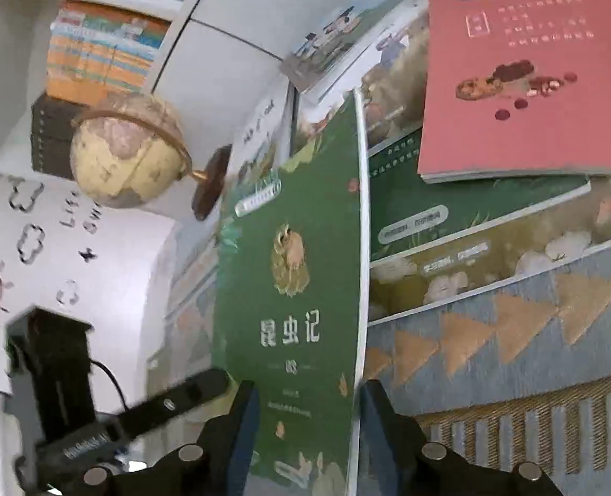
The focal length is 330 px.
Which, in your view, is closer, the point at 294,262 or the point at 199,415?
the point at 294,262

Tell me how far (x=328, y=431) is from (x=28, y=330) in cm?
19.3

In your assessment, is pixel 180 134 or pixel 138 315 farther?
pixel 138 315

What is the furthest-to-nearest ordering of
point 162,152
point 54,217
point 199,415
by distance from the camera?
1. point 54,217
2. point 162,152
3. point 199,415

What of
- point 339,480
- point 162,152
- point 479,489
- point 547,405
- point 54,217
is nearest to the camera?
point 479,489

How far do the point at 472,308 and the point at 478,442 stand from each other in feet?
0.180

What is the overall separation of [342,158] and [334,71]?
0.112 m

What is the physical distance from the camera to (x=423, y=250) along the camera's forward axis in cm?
14.1

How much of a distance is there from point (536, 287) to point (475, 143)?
63 mm

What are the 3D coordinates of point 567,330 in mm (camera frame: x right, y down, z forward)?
(92, 24, 84)

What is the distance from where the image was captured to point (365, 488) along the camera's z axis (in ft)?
0.412

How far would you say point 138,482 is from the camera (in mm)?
58

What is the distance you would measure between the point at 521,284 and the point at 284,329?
0.126 m

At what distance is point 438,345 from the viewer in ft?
0.420

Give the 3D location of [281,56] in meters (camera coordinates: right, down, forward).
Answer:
(-0.037, -0.303, 0.447)

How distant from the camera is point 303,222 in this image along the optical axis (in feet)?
0.645

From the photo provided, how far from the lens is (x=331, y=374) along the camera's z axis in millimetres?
138

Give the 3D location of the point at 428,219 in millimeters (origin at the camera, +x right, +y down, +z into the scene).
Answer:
(55, -14, 141)

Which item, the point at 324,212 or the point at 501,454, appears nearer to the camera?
the point at 501,454

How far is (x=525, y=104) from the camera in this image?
0.347 feet

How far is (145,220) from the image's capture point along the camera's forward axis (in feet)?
6.348

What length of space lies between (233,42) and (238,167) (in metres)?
0.212

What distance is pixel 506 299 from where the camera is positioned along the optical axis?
10.8 centimetres
